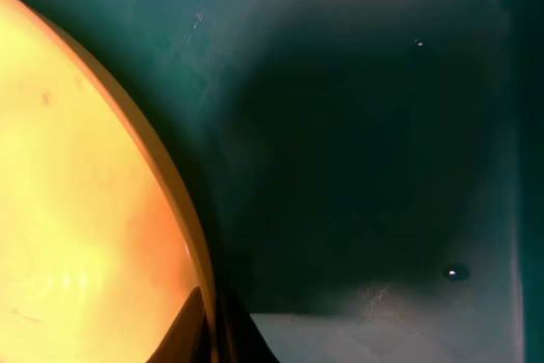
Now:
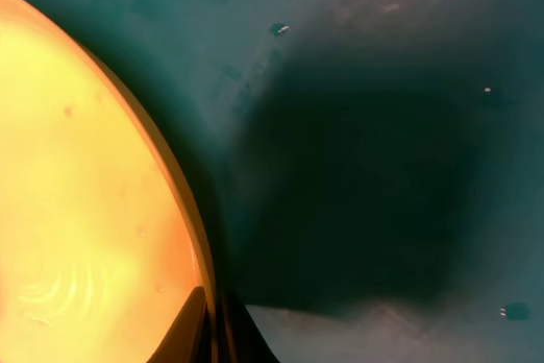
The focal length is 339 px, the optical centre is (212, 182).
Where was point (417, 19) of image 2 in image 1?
out of view
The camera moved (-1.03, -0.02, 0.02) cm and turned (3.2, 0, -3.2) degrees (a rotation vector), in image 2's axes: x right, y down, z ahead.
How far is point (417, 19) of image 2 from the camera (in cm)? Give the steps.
Same point in image 1: out of view, so can't triangulate
Depth ≈ 7.1 cm
